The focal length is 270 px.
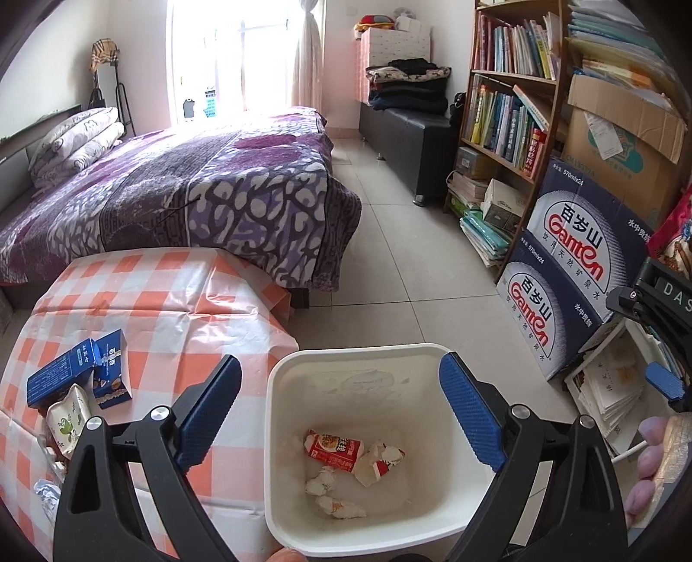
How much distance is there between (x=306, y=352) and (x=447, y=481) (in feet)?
0.849

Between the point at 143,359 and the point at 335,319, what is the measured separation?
0.473 meters

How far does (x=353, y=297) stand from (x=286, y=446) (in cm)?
48.6

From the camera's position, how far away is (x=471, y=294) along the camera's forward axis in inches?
29.73

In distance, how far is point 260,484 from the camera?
0.609 ft

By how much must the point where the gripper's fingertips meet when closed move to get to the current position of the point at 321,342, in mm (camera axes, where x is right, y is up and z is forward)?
(-46, -97, 491)

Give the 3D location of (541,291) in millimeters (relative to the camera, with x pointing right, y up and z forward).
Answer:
(526, -14, 557)

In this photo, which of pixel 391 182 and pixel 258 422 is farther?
pixel 391 182

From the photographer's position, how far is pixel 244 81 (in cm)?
176.4

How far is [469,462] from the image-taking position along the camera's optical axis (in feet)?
0.742

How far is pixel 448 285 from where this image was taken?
2.567 ft

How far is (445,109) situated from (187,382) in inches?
72.98

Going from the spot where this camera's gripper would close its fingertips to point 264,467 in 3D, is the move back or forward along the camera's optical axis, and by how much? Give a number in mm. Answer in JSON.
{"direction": "forward", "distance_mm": 65}

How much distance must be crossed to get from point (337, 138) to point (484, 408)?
8.111 ft

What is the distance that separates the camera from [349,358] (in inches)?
11.75

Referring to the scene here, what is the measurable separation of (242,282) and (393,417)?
13.47 inches

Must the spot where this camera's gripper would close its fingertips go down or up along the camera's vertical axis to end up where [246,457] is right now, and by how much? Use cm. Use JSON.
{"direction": "down", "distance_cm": 12.7}

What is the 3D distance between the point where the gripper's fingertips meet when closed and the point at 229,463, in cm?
18.3

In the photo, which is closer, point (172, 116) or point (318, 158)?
point (318, 158)

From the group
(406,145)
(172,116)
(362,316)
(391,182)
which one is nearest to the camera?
(362,316)

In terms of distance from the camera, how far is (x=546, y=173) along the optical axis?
49.2 cm

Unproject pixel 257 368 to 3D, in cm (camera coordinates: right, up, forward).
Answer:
(-9.2, -9.1, 27.6)

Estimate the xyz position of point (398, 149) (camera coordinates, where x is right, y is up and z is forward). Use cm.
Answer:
(29.5, 69.8, 120.9)

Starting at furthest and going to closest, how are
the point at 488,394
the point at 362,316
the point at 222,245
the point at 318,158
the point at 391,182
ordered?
the point at 391,182 > the point at 362,316 > the point at 318,158 > the point at 222,245 > the point at 488,394

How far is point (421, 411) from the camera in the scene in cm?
36.8

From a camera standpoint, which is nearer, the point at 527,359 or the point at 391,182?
the point at 527,359

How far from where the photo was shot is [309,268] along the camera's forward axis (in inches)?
20.11
